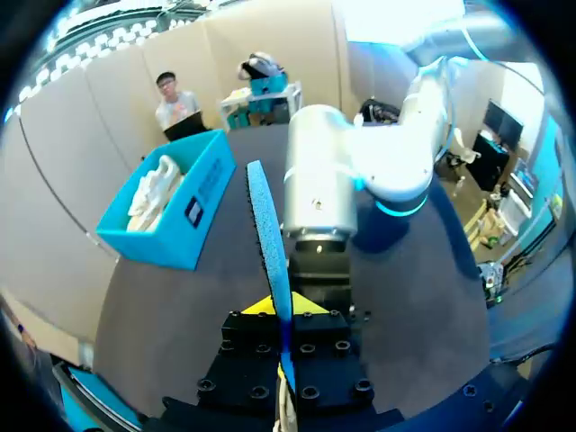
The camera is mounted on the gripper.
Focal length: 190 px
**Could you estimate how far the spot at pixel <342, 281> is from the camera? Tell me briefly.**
Close to 18.6 centimetres.

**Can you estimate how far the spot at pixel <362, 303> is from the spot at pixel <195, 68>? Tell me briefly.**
265.6 centimetres or so.

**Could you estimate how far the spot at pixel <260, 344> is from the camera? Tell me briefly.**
About 7.3 centimetres from the camera.

